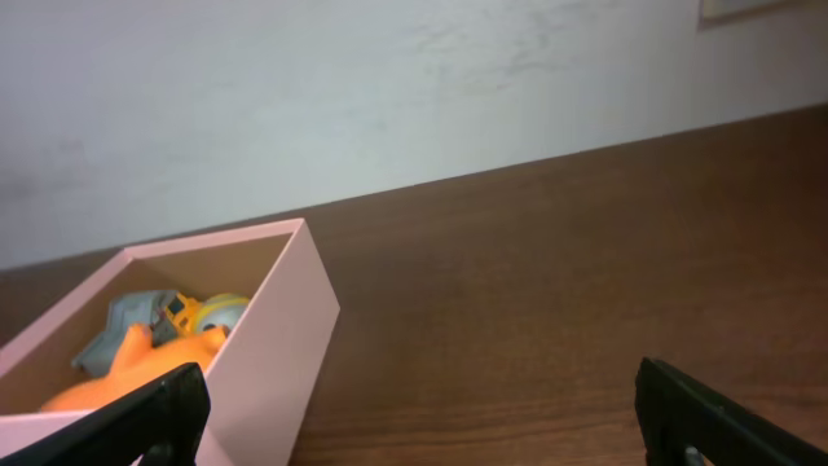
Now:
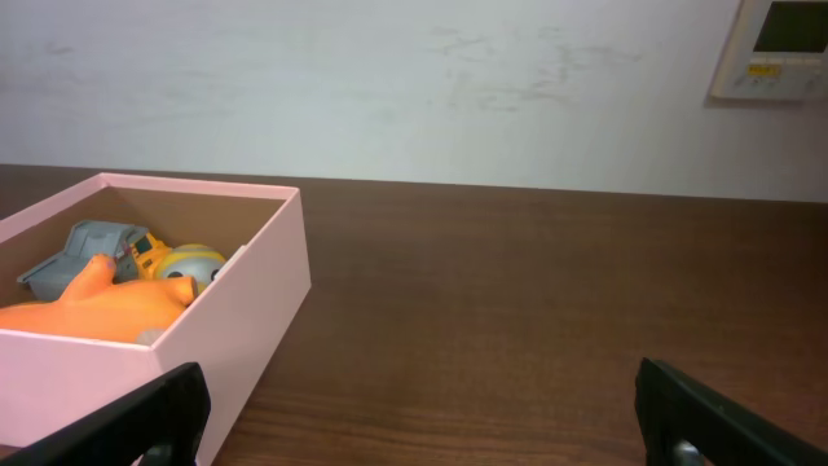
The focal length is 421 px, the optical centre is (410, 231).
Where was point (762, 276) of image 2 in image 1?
[795, 193]
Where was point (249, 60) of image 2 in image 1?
[236, 107]
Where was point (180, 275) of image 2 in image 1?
[213, 326]
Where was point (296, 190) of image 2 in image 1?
[302, 221]
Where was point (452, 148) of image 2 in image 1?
[448, 141]
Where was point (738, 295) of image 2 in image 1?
[772, 219]
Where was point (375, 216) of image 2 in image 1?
[389, 226]
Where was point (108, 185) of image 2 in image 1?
[133, 258]
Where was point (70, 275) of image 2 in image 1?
[114, 348]
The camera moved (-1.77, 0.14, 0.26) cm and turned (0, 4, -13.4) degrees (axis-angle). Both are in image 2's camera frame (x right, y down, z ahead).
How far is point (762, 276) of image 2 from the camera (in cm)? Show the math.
Same point in image 1: (795, 193)
Lens distortion: small
Corrected for the turn = (795, 193) rotated by (0, -4, 13.4) degrees = (743, 277)
Shift in x = 743 - 762 = -19 px
Pixels from centre = 743 - 410 = 333 px
Depth = (focal length * move right - pixels from centre * move ahead) / shift = (421 * (-1.77) - 333 * 0.26) / (-19) = (-745.17 - 86.58) / (-19) = -831.75 / (-19) = 43.8 cm
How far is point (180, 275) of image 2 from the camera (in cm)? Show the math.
Same point in image 1: (213, 326)
Lens distortion: small
Corrected for the turn = (213, 326) rotated by (0, -4, 13.4) degrees = (159, 276)
Shift in x = 159 - 180 = -21 px
Pixels from centre = 159 - 410 = -251 px
Depth = (focal length * move right - pixels from centre * move ahead) / shift = (421 * (-1.77) - (-251) * 0.26) / (-21) = (-745.17 - (-65.26)) / (-21) = -679.91 / (-21) = 32.4 cm
